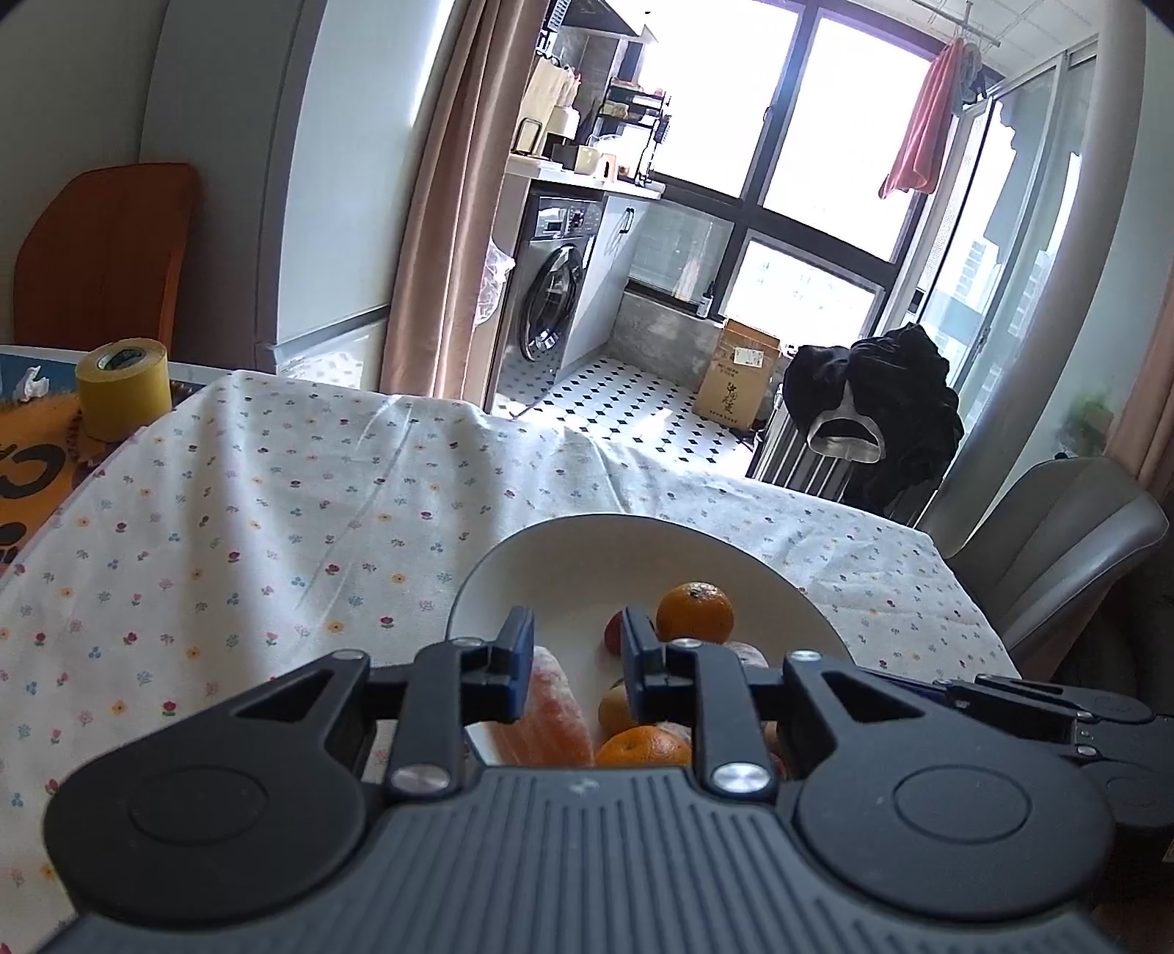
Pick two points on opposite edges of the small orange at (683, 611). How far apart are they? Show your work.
Real size ≈ 4.0 cm
Opposite edges: (657, 611), (733, 613)
Size in the image = √((733 − 657)² + (613 − 611)²) = 76 px
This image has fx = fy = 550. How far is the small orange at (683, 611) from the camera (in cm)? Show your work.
Distance from the camera = focal length × real size / size in the image = 550 × 4.0 / 76 = 28.9 cm
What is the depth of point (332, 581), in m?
0.261
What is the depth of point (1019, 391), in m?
0.945
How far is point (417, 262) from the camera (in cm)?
103.0
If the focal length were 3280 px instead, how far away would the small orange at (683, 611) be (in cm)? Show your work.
Distance from the camera = focal length × real size / size in the image = 3280 × 4.0 / 76 = 172.6 cm
